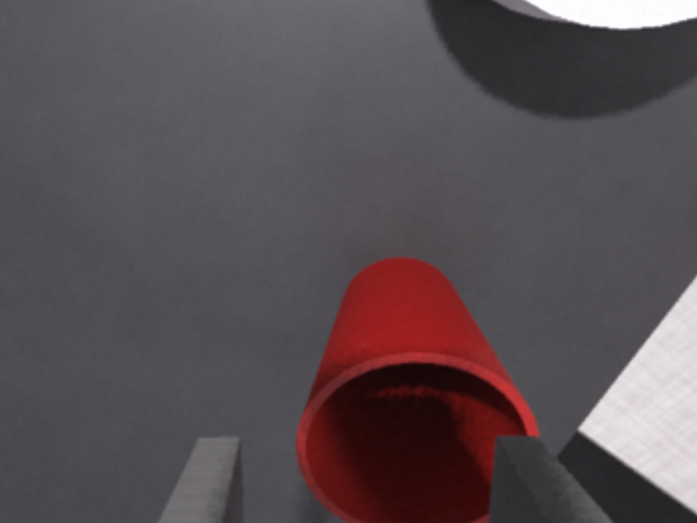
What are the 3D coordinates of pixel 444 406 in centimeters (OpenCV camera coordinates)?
(3.5, 5.5, 22.5)

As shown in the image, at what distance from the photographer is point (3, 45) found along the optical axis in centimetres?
21.2

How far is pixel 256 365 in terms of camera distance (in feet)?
0.873

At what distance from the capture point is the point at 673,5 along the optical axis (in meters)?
0.161

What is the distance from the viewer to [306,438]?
6.79 inches

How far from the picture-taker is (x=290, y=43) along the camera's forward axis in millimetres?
211

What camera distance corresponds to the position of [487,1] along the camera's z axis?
20.5 cm

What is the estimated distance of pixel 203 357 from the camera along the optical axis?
265 mm

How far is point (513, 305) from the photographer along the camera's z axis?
0.251m
